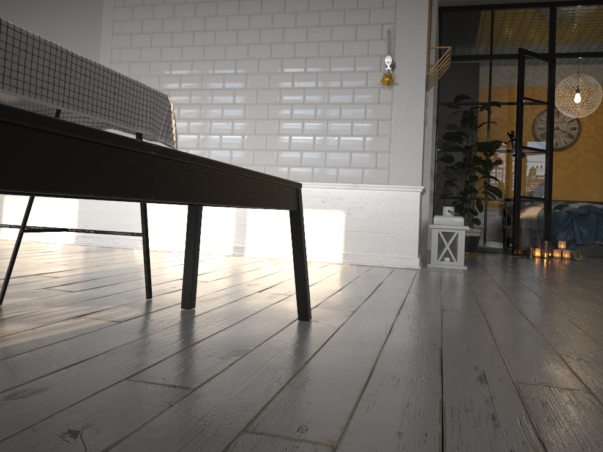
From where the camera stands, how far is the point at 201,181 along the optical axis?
1.04 meters

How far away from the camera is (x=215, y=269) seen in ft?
10.6

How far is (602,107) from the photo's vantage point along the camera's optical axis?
8.51m

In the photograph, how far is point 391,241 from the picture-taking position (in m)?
3.97

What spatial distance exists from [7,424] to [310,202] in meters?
3.31

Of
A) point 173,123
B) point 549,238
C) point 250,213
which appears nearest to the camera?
point 173,123

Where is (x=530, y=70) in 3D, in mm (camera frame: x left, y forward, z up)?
(-2582, 6001, 1759)

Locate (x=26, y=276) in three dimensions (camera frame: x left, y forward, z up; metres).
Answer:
(1.30, 2.58, -0.23)

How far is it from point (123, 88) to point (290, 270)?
1.85m

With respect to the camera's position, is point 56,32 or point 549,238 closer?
point 56,32

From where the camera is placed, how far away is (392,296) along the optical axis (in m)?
2.48

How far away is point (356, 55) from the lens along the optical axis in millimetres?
3994

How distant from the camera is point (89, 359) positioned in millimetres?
1266

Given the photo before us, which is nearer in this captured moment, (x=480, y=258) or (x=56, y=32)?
(x=56, y=32)

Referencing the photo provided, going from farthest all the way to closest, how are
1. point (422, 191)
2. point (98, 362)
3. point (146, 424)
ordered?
1. point (422, 191)
2. point (98, 362)
3. point (146, 424)

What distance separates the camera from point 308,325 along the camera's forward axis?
69.0 inches

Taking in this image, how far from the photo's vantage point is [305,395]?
1.09 m

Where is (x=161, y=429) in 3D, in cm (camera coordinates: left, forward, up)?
(22, 89, -33)

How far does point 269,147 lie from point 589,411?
334 cm

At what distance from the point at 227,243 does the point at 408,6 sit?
2.26 meters

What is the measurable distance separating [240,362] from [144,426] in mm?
411

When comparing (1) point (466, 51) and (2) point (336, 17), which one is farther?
(1) point (466, 51)

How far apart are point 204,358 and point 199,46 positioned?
11.6ft
